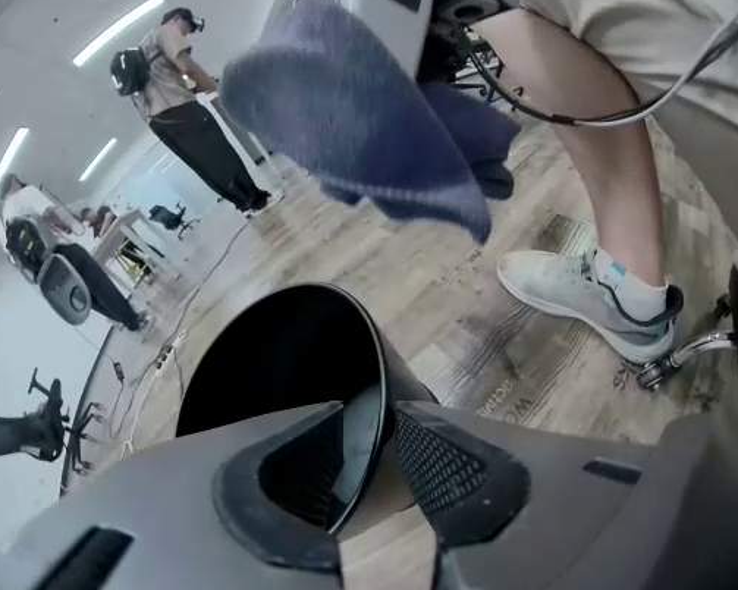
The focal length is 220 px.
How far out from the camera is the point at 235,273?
3.227ft

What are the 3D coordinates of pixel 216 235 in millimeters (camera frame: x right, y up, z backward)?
(-1430, 560, -1805)

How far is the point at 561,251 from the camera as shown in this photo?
363 mm

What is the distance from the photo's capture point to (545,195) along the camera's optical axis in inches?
18.45

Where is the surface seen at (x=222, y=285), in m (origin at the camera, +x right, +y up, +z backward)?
(-0.719, 0.047, -0.972)

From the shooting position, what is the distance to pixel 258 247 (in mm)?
1049

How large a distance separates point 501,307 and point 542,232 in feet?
0.739

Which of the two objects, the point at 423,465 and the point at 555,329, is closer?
the point at 423,465

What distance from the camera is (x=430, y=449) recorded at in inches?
3.08

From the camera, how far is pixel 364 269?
0.582 meters

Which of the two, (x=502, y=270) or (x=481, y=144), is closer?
(x=481, y=144)

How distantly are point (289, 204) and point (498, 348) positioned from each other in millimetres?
1340

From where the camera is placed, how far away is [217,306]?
860mm

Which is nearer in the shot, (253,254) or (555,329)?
(555,329)

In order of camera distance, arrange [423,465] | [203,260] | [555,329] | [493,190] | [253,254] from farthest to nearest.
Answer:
[203,260] → [253,254] → [555,329] → [493,190] → [423,465]

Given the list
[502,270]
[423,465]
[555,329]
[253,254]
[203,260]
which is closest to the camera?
[423,465]

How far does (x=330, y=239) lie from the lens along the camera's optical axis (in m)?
0.760

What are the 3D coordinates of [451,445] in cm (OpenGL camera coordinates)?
(3.0, -5.4, -6.8)

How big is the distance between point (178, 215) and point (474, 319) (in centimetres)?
525.8

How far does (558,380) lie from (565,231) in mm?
338

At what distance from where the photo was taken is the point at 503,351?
0.315 metres

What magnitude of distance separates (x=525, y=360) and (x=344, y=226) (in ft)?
2.255

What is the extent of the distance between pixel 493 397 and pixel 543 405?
0.073 meters
